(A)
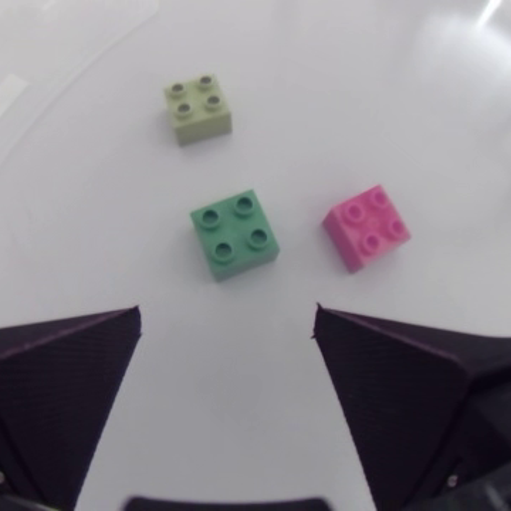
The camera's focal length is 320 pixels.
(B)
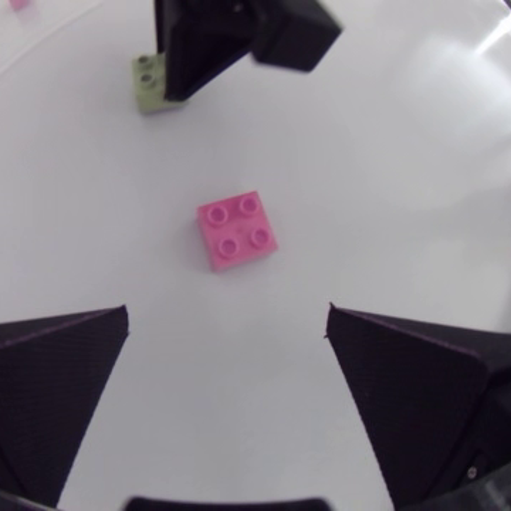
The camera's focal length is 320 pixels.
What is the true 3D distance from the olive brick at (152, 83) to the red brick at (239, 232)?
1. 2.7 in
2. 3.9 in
2. 3.9 in
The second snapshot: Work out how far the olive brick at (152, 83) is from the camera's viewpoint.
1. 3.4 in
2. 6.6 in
2. 6.6 in
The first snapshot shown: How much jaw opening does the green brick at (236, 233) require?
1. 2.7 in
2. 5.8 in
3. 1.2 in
3. 1.2 in
